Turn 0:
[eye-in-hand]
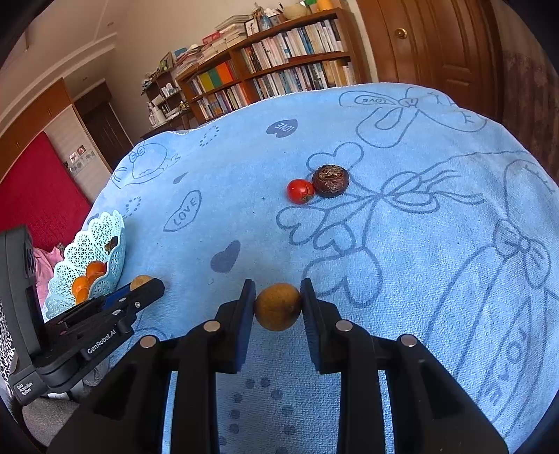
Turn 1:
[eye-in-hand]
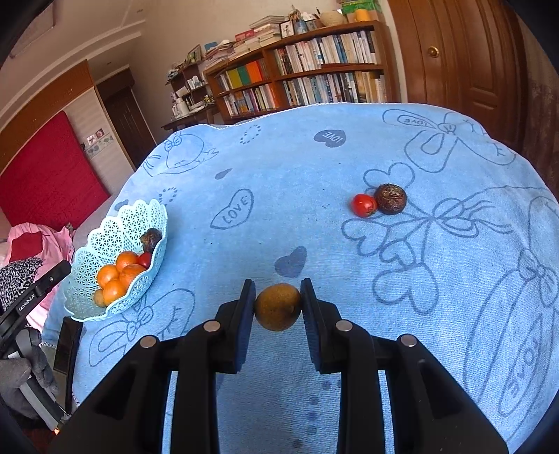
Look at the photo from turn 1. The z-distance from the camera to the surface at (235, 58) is 128.6 cm.
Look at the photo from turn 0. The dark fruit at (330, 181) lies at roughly 20.3 cm from the camera.
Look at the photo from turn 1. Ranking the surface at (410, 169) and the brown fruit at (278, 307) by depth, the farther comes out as the surface at (410, 169).
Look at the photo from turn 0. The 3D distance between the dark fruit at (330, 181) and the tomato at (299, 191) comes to 3.2 cm.
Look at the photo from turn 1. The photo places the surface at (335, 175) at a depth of 28.7 cm.
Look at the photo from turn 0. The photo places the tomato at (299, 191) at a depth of 20.9 cm.
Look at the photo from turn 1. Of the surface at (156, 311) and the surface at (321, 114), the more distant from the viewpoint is the surface at (321, 114).
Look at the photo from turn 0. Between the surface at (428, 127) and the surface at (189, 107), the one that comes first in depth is the surface at (428, 127).
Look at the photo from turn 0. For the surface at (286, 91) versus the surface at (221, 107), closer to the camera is the surface at (286, 91).
